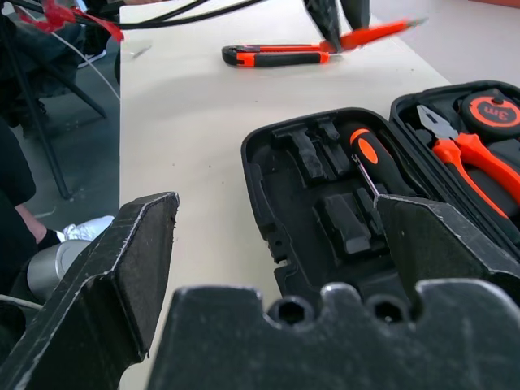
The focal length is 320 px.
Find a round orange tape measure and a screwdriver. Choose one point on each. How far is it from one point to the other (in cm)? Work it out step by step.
Round orange tape measure: pixel (490, 114), depth ≈ 29.6 cm
Screwdriver: pixel (382, 166), depth ≈ 26.5 cm
Offset in the image plane ≈ 12.3 cm
Depth offset = 29.6 - 26.5 = 3.1 cm
Total distance = √(offset in the image plane² + depth offset²) = √(12.3² + 3.1²) = 12.7 cm
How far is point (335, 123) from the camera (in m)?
0.311
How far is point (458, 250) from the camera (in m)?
0.065
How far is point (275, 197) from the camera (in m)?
0.271
